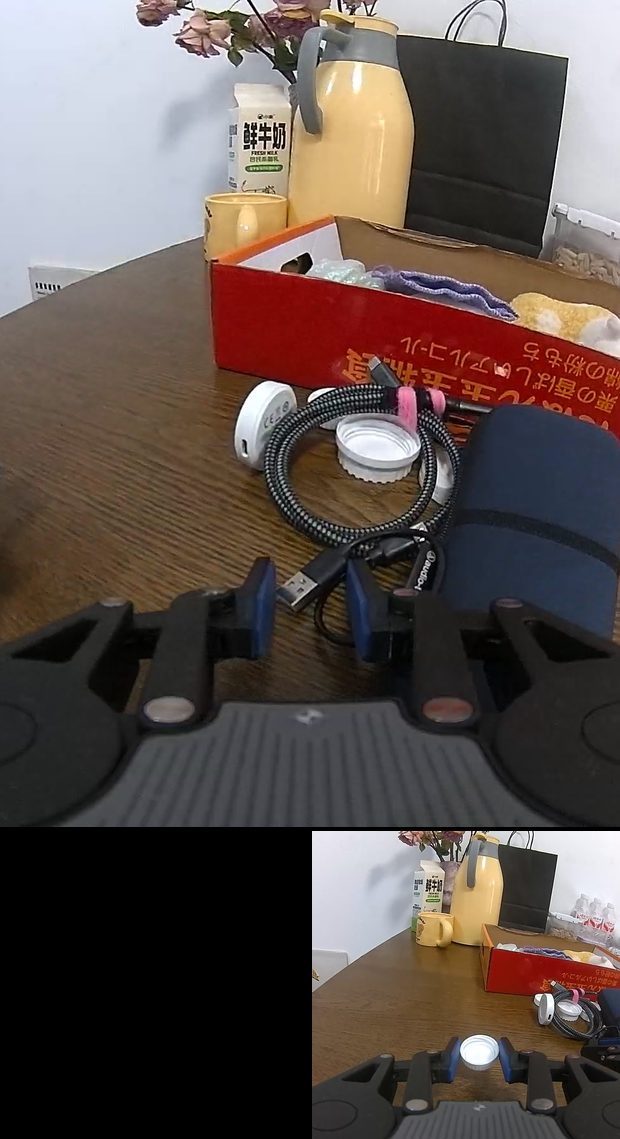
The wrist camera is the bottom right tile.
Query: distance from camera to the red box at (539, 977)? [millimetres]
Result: 316 millimetres
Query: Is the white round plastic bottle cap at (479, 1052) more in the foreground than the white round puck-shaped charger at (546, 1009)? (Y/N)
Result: Y
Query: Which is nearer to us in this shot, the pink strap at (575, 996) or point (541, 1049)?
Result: Point (541, 1049)
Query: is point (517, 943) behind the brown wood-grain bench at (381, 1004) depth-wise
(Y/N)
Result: Y
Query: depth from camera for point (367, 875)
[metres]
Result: 0.74 metres
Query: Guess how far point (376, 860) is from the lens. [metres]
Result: 0.71 metres
